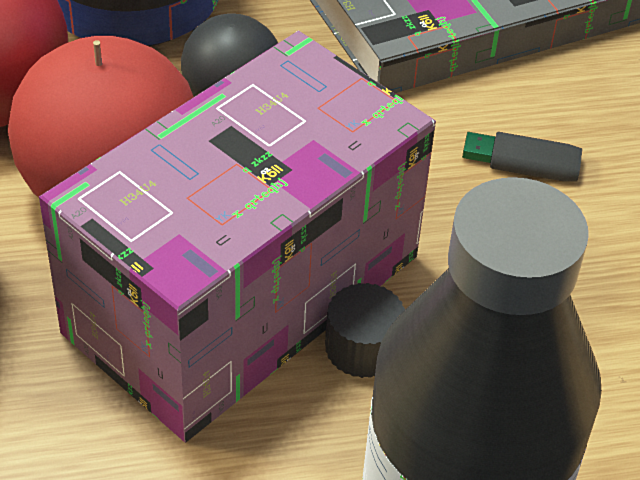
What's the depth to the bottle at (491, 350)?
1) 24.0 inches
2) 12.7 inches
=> 2
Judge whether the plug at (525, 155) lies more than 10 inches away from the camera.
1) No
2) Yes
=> 2
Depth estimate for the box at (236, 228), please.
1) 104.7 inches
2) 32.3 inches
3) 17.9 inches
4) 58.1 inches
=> 3
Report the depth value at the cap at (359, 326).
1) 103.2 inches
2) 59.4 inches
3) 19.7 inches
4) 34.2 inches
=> 3
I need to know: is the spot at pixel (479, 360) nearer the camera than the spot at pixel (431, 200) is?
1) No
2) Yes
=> 2
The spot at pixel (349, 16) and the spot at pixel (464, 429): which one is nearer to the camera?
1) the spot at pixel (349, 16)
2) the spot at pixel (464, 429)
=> 2
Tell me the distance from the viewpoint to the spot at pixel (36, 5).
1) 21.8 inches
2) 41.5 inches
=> 1
